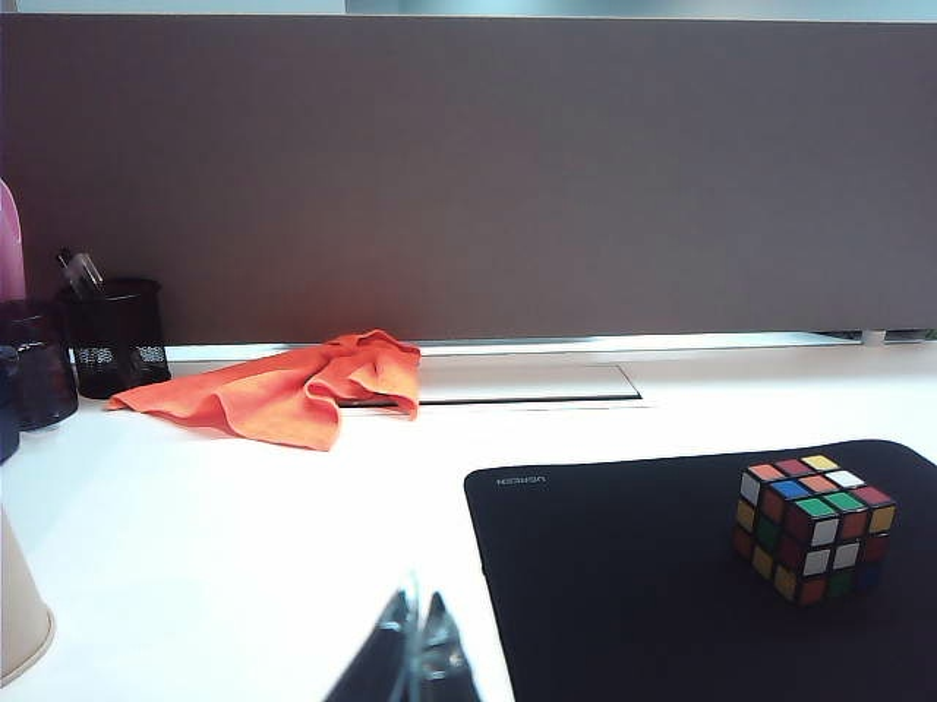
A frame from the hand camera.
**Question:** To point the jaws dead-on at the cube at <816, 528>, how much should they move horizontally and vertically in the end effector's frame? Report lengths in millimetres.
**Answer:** Right by 182 mm, down by 169 mm

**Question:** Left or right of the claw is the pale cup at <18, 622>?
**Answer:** Left

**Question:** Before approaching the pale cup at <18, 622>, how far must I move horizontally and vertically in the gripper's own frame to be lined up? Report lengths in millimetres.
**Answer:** Left by 221 mm, down by 196 mm

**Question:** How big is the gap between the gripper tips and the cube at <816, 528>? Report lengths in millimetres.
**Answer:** Approximately 317 mm

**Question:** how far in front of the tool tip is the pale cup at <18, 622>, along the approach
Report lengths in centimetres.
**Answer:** Approximately 15.5 cm

